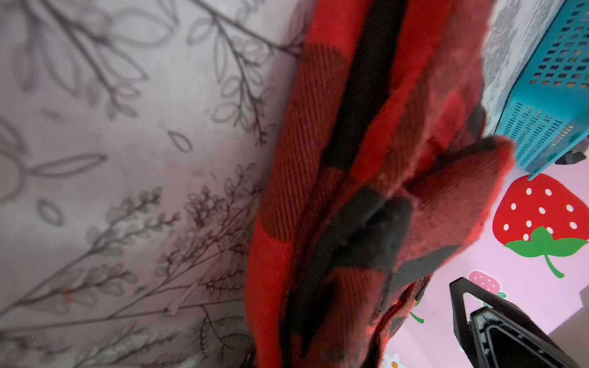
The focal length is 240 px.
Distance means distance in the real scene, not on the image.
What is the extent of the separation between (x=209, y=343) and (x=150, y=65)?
89 mm

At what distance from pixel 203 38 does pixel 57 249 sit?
0.044 m

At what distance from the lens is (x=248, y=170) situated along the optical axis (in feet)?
0.214

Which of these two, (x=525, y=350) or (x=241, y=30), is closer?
(x=241, y=30)

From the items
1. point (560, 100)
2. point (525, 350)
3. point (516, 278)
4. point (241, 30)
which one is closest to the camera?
point (241, 30)

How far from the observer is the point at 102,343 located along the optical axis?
53 millimetres

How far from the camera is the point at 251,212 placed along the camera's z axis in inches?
2.90

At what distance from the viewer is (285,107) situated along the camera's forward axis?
65mm

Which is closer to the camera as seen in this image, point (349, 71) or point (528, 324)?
point (349, 71)

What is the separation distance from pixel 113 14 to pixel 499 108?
51.6cm

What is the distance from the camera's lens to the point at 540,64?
1.262ft

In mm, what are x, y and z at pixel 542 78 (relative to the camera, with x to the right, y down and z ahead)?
(360, -143, 378)

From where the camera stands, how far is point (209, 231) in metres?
0.064

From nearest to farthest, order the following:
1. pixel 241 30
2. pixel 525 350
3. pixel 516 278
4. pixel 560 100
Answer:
1. pixel 241 30
2. pixel 525 350
3. pixel 560 100
4. pixel 516 278

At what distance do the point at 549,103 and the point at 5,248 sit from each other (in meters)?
0.537

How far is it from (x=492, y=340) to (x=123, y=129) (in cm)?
29.6

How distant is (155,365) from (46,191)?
62 mm

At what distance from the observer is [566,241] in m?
0.543

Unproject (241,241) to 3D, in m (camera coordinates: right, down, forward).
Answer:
(-0.017, 0.018, 0.075)

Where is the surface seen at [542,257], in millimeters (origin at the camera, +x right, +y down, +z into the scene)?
(564, 158, 559)

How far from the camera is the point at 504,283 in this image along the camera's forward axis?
588mm

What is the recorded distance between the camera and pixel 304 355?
0.064 m
